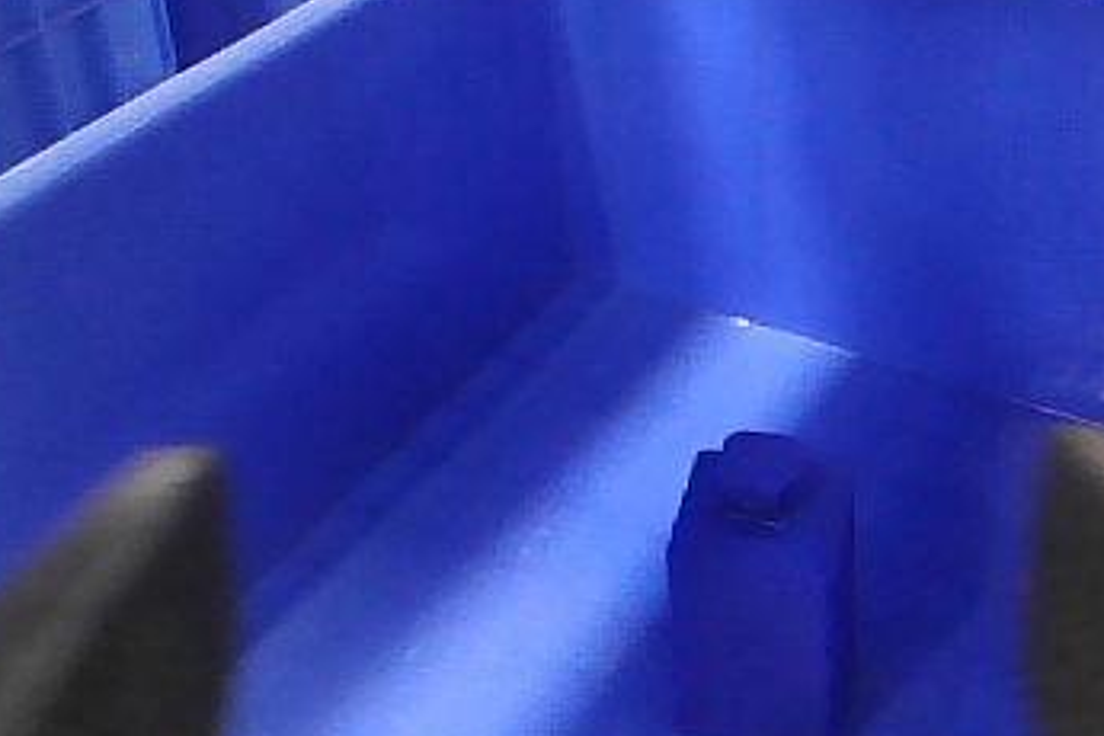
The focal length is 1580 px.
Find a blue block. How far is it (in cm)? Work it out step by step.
Location: (760, 564)
Endpoints: (670, 595), (852, 595)
Span in the image = 852 - 670 = 182 px
Actual span: about 5.0 cm
Distance from the camera = focal length * actual span / span in the image = 1580 * 5.0 / 182 = 43.4 cm
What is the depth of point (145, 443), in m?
0.465
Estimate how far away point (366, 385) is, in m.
0.549
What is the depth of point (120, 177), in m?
0.438
